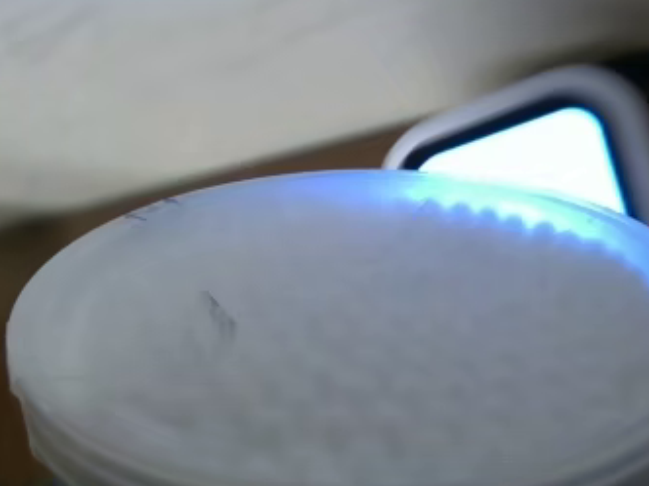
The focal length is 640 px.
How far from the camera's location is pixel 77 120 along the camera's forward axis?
1.106ft

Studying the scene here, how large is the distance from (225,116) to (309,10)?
9.7cm

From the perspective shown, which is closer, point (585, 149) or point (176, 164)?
point (585, 149)

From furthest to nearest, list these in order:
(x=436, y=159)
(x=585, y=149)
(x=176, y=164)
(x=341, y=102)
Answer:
(x=176, y=164), (x=341, y=102), (x=436, y=159), (x=585, y=149)

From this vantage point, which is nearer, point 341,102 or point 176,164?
point 341,102

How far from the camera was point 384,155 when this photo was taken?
0.33m

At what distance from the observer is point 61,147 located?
370 millimetres

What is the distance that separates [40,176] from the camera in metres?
0.41

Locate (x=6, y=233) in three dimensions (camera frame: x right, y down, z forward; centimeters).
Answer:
(-26.3, -0.8, 54.1)

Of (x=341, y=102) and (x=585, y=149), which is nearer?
(x=585, y=149)

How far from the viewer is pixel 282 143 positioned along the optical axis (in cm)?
35.1

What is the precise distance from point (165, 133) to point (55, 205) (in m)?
0.16

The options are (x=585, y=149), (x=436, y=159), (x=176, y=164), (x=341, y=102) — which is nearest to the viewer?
(x=585, y=149)

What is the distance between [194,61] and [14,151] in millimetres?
159

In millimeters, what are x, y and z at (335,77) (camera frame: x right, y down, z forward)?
(5, -74, 286)

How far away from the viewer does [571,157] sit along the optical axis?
0.19 metres

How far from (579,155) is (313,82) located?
0.14m

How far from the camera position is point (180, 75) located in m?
0.29

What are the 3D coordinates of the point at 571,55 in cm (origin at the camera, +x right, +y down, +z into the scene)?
(10.4, -7.9, 26.3)

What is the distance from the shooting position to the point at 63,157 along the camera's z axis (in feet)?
1.25

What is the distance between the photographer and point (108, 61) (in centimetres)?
28.2

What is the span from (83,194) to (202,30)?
8.65 inches

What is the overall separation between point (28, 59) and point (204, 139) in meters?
0.10
